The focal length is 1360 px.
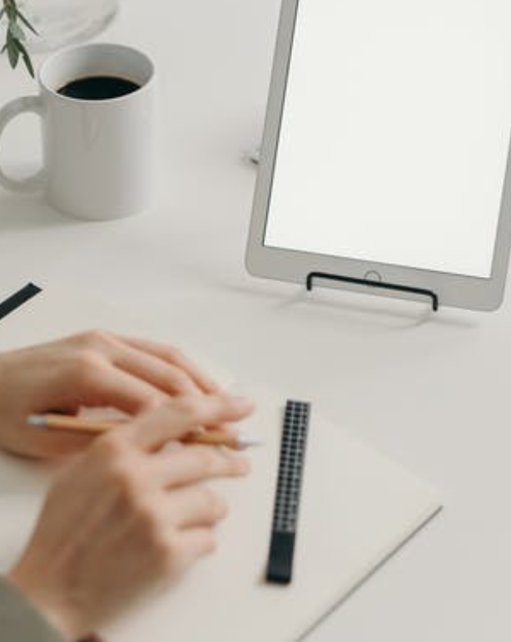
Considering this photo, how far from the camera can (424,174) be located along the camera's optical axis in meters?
1.11

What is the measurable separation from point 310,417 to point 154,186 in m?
0.33

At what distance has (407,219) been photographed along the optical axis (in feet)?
3.67

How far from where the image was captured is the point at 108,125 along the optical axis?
1160mm

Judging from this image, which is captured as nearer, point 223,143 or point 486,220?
point 486,220

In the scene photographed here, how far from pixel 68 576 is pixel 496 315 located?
1.52 ft

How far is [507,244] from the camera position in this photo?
3.60ft

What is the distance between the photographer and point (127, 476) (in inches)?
34.4

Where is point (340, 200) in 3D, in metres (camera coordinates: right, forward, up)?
(0.07, 1.13, 0.10)

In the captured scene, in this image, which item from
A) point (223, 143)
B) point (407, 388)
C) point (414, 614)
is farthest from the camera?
point (223, 143)

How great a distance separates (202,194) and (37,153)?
0.17 meters

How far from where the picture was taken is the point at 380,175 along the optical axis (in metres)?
1.12

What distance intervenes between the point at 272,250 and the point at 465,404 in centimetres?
21

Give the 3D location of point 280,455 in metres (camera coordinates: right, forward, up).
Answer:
(0.02, 0.97, -0.10)

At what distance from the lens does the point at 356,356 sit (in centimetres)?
109

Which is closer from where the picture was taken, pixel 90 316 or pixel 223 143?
pixel 90 316

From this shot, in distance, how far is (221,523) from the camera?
92 centimetres

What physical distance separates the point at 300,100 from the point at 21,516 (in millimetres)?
429

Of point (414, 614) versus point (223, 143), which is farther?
point (223, 143)

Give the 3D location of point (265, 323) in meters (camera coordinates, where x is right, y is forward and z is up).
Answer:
(0.01, 1.12, 0.00)

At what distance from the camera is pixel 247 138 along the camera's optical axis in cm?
131

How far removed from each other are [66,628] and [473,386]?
399 mm

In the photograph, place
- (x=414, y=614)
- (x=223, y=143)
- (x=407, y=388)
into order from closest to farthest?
(x=414, y=614) < (x=407, y=388) < (x=223, y=143)
